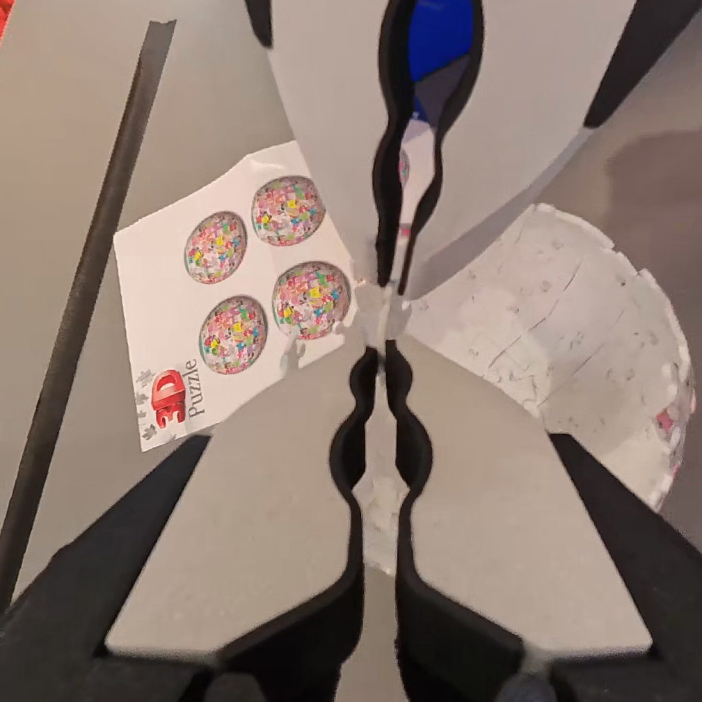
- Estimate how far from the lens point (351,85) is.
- It's about 4.3 in away.
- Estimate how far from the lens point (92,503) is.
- It's about 12.6 in away.
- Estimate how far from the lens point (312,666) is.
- It's about 2.7 in away.
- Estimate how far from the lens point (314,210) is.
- It's about 12.7 in away.
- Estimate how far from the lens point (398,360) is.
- It's about 4.6 in away.
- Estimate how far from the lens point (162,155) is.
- It's about 15.1 in away.
